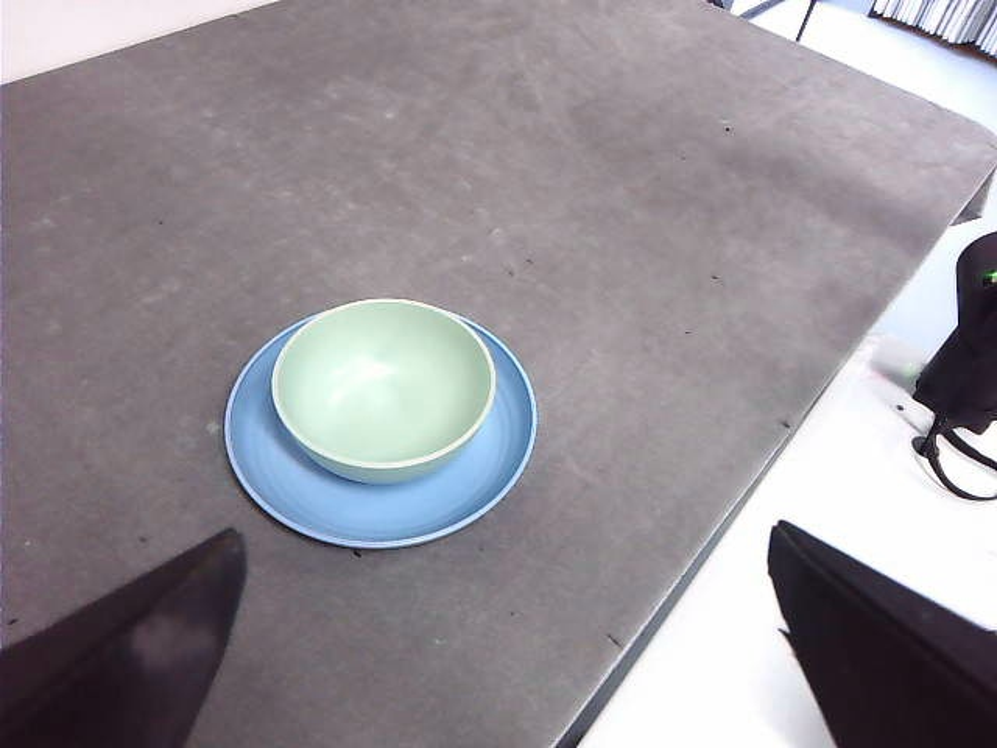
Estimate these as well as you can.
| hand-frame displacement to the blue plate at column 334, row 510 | left: 0.110 meters, down: 0.162 meters, forward: 0.277 meters |
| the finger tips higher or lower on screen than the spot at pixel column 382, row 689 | higher |
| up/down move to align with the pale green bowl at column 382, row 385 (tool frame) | down: 0.112 meters |
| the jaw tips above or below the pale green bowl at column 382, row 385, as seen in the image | below |
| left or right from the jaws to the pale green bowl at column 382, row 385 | left |
